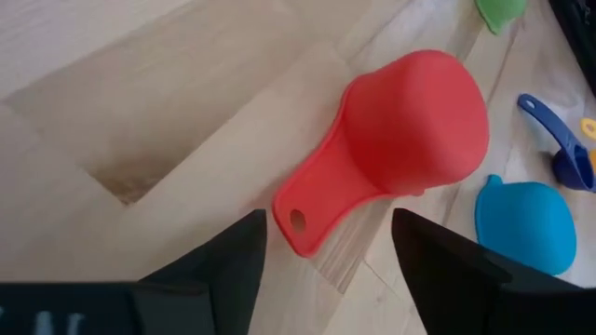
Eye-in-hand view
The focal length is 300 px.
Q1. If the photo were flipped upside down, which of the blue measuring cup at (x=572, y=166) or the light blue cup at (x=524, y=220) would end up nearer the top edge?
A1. The light blue cup

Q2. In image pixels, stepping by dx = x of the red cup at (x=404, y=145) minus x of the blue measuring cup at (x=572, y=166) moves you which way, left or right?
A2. Left

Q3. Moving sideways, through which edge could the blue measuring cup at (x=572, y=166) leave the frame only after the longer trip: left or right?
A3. Left

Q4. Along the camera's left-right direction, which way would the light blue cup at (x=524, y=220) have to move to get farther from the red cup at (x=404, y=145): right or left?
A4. Right

